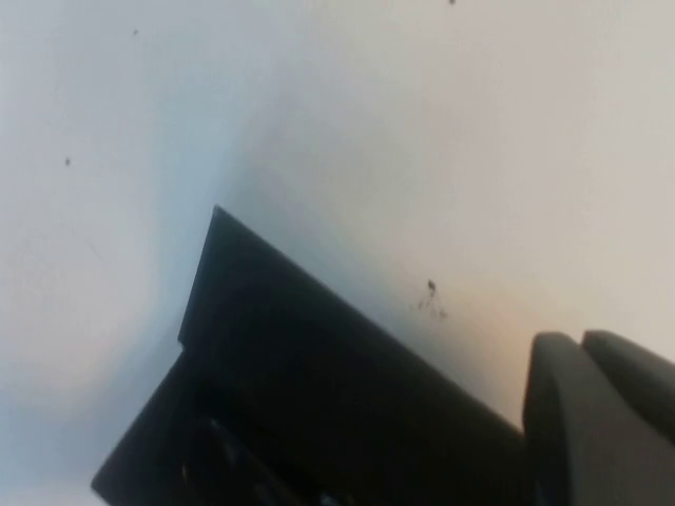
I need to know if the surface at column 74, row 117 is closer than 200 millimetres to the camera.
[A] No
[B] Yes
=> A
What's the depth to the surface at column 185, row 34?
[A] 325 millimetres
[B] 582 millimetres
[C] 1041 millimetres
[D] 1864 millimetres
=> A
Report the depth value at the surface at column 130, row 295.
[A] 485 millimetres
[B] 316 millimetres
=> B
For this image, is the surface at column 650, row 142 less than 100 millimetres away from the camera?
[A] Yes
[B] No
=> B
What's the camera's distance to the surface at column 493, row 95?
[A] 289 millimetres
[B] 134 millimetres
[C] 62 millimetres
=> A
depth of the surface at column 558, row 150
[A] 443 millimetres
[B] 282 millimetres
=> B
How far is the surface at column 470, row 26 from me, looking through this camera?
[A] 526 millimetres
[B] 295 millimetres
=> B
